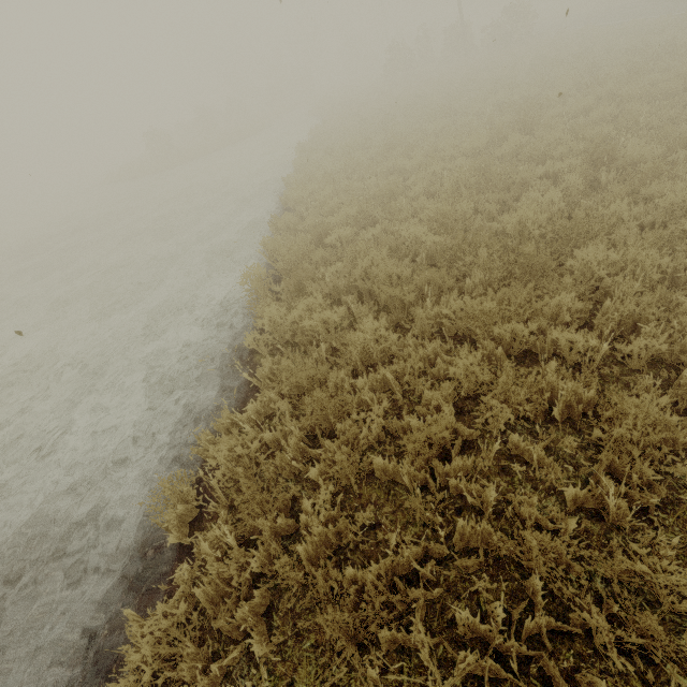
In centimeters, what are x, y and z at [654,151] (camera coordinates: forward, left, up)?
(654, -591, 365)

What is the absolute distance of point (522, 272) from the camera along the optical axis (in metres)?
4.84

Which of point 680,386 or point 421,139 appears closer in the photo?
point 680,386

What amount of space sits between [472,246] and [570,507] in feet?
11.8

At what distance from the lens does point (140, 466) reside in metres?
4.55

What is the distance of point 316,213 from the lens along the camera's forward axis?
9.06 m

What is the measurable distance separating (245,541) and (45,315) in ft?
34.7

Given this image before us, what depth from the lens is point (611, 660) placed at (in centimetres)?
197

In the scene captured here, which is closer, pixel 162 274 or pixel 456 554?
pixel 456 554

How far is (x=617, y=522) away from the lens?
261cm

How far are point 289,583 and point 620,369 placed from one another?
3.82 meters

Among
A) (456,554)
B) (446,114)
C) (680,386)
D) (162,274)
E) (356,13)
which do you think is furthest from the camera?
(356,13)

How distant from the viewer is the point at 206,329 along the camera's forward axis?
6.88 meters

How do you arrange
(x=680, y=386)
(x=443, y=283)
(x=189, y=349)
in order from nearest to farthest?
1. (x=680, y=386)
2. (x=443, y=283)
3. (x=189, y=349)

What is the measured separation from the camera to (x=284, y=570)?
271 centimetres

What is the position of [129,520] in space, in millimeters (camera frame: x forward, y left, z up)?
(3955, 2466, -2033)

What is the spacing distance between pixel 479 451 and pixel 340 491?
1419 mm

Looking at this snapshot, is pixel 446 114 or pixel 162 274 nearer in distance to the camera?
pixel 162 274

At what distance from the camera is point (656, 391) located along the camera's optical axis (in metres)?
3.22

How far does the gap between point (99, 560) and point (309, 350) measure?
337 cm

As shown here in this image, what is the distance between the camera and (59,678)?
293 centimetres

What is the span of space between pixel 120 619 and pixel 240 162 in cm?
2412

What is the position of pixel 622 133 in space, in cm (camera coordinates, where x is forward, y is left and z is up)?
(750, -609, 458)
